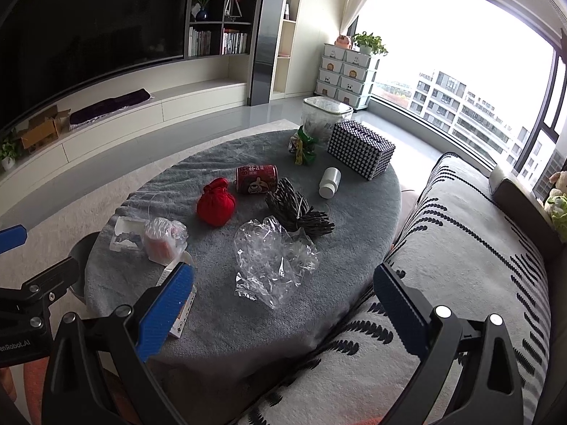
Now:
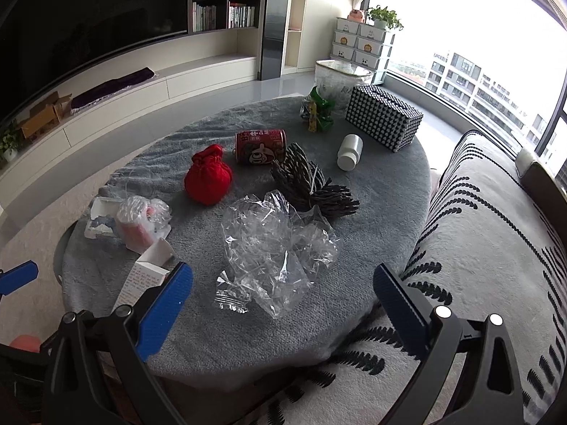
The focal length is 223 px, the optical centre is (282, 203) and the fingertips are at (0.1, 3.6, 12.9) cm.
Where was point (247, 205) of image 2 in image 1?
[251, 227]
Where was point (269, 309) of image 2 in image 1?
[268, 303]
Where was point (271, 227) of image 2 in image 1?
[269, 243]
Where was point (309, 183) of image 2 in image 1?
[296, 209]
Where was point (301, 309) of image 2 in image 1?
[292, 304]
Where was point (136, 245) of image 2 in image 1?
[161, 257]
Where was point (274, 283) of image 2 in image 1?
[271, 283]
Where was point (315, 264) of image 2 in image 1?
[301, 270]
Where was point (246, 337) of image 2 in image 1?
[251, 325]
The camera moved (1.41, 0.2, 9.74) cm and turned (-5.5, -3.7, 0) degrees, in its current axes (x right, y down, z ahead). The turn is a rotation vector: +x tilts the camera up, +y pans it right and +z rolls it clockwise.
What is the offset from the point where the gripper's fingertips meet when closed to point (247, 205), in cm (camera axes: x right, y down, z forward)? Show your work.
In image 1: (251, 227)
Lens distortion: small
Corrected for the turn = (251, 227) rotated by (5.5, 3.7, 0) degrees = (266, 205)
Disparity in x = 266 - 247 = 19 px
Pixels from centre = 266 - 282 = -16 px
Depth = (focal length · move right - pixels from centre · move ahead) / disparity = (223 · 1.41 - (-16) · 9.74) / 19 = (314.43 - (-155.84)) / 19 = 470.27 / 19 = 24.8 cm
Right of the camera = (x - centre x) · depth / focal length = (247 - 282) · 24.8 / 223 = -3.9 cm
Down from the camera = (y - centre y) · depth / focal length = (205 - 203) · 24.8 / 223 = 0.2 cm
Offset = (right, down, depth) - fingertips = (-3.9, 0.2, 24.8) - (0.1, 3.6, 12.9) = (-4.0, -3.4, 11.9) cm
Between the fingers? no
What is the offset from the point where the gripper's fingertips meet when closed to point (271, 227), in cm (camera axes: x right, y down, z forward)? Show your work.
In image 1: (269, 243)
Lens distortion: small
Corrected for the turn = (269, 243) rotated by (5.5, 3.7, 0) degrees = (283, 221)
Disparity in x = 283 - 271 = 12 px
Pixels from centre = 283 - 282 = 1 px
Depth = (focal length · move right - pixels from centre · move ahead) / disparity = (223 · 1.41 - 1 · 9.74) / 12 = (314.43 - 9.74) / 12 = 304.69 / 12 = 25.4 cm
Right of the camera = (x - centre x) · depth / focal length = (271 - 282) · 25.4 / 223 = -1.3 cm
Down from the camera = (y - centre y) · depth / focal length = (227 - 203) · 25.4 / 223 = 2.7 cm
Offset = (right, down, depth) - fingertips = (-1.3, 2.7, 25.4) - (0.1, 3.6, 12.9) = (-1.4, -0.9, 12.5) cm
Between the fingers? no
